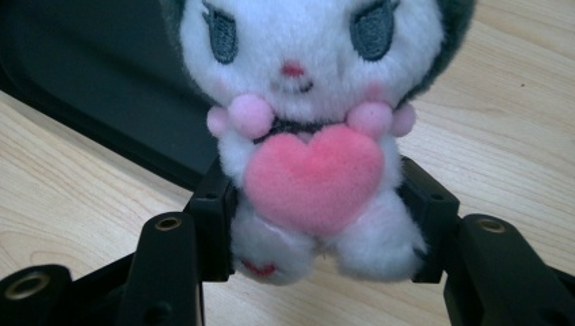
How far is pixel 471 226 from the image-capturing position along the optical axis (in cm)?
6.9

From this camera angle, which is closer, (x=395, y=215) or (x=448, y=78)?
(x=395, y=215)

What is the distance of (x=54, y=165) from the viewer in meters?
0.210

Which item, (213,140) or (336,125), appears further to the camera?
(213,140)

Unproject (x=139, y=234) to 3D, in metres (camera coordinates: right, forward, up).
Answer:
(-0.099, 0.196, -0.048)

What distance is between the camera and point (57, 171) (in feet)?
0.685

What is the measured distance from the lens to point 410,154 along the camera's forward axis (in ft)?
0.622

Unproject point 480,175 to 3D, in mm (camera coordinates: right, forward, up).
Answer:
(121, 184, -8)

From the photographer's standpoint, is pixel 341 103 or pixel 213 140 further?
pixel 213 140

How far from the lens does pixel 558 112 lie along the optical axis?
186mm

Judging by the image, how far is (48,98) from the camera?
217mm

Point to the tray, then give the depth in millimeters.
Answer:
[102,88], 214 millimeters

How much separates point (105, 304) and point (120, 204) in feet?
0.523

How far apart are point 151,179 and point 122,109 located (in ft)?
0.185

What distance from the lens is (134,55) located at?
215mm

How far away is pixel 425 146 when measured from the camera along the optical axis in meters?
0.190

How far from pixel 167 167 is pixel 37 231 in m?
0.102

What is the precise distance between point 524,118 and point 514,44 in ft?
0.171
